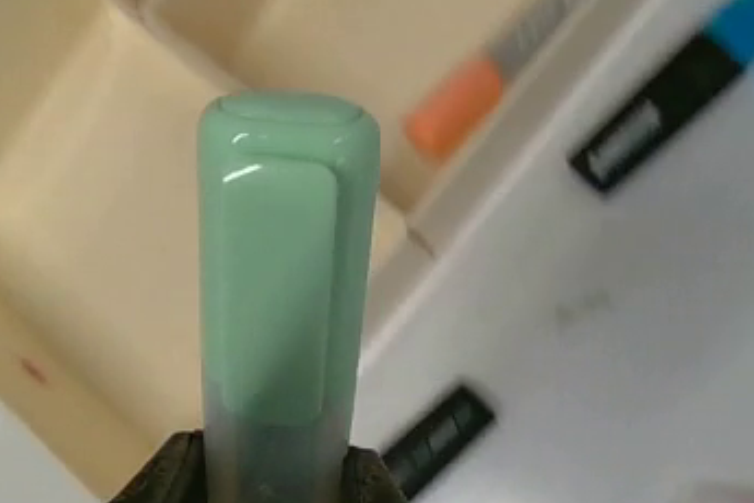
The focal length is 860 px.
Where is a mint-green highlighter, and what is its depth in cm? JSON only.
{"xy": [289, 160], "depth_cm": 10.4}
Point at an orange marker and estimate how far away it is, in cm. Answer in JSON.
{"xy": [468, 95], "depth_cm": 36.3}
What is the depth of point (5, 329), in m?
0.425
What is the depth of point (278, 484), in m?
0.130
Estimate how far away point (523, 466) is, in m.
0.373
